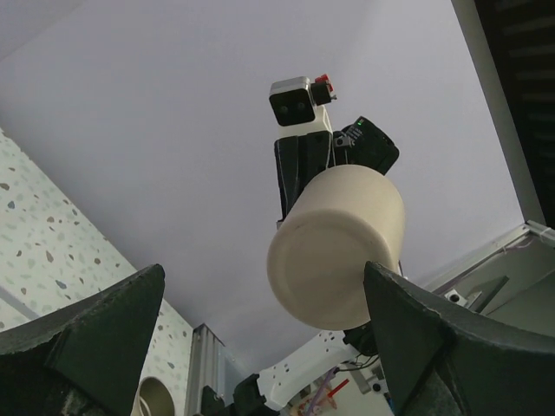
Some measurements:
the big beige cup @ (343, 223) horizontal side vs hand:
right
